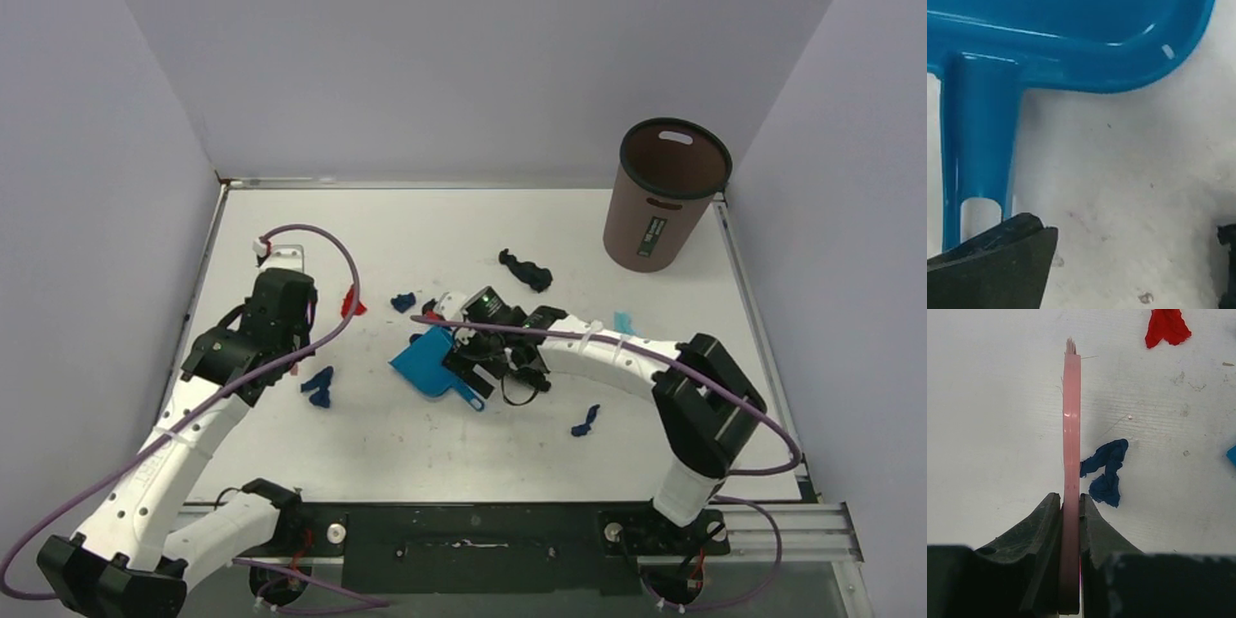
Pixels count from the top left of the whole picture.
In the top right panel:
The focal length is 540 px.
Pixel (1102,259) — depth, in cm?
19.8 centimeters.

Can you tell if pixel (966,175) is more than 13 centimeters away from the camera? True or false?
true

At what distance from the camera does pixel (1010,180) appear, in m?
Roughly 0.179 meters.

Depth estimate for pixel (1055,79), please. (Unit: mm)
Somewhere near 163 millimeters.

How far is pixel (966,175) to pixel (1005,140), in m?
About 0.016 meters apart.

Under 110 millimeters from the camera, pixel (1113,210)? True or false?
false

